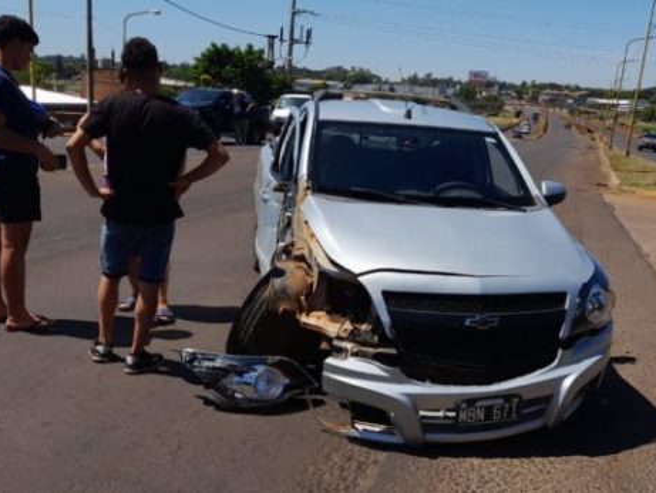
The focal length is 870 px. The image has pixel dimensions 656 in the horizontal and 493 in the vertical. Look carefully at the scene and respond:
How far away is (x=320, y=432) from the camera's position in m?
4.29

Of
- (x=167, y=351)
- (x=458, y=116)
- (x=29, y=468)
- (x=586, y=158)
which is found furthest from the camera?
(x=586, y=158)

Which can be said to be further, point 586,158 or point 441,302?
point 586,158

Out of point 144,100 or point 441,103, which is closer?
point 144,100

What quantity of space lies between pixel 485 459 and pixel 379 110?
120 inches

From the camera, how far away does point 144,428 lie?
4.23 meters

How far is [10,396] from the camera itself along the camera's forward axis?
4.52 meters

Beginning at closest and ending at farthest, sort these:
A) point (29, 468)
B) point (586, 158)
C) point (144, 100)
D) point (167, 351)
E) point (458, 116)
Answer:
1. point (29, 468)
2. point (144, 100)
3. point (167, 351)
4. point (458, 116)
5. point (586, 158)

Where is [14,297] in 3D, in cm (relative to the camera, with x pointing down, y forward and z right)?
(32, 556, -199)

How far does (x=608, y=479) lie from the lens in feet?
13.0

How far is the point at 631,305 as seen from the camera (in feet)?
25.3

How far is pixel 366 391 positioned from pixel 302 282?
702 mm

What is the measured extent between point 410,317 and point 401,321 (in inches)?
1.7

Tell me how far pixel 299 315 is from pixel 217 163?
1.15m

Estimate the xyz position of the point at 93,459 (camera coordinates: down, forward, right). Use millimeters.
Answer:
(939, 3848, -1036)

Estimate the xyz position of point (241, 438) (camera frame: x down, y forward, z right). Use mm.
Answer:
(922, 4179, -418)

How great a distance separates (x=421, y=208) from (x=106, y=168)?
1.80 meters

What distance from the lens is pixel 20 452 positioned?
3.88m

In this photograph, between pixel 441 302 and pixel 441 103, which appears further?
pixel 441 103

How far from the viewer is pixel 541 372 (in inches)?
161

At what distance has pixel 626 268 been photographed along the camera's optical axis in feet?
31.7

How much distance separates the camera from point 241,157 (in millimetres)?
22137

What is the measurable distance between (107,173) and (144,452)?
5.34 feet
